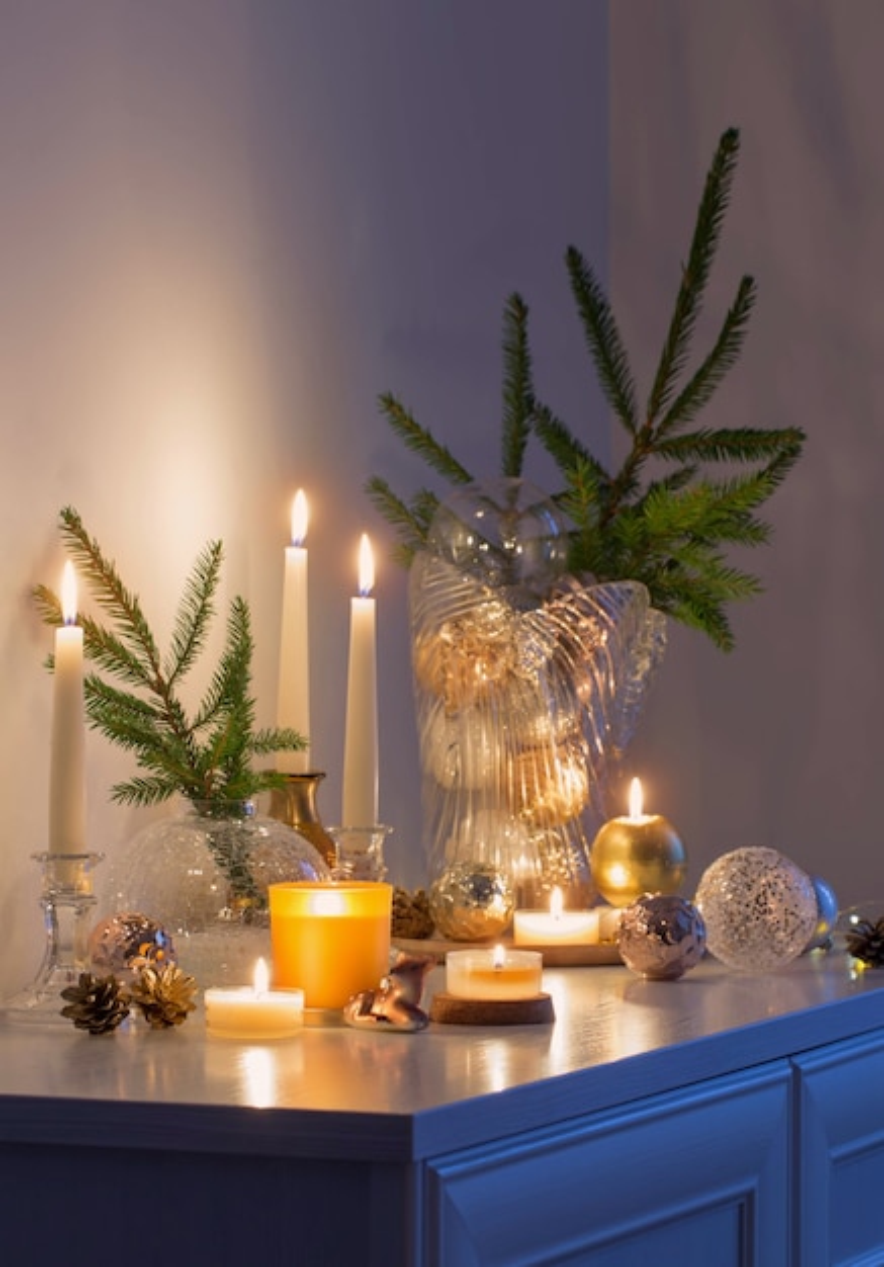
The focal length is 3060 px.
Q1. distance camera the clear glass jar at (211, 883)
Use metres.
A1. 1.998 metres

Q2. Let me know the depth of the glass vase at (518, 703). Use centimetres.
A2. 226.4 centimetres

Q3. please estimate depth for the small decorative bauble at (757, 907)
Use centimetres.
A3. 209.6 centimetres

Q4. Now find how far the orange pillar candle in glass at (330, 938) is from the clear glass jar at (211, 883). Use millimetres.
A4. 108 millimetres

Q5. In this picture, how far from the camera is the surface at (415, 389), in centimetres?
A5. 264.3 centimetres

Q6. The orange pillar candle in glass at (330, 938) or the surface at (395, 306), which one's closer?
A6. the orange pillar candle in glass at (330, 938)

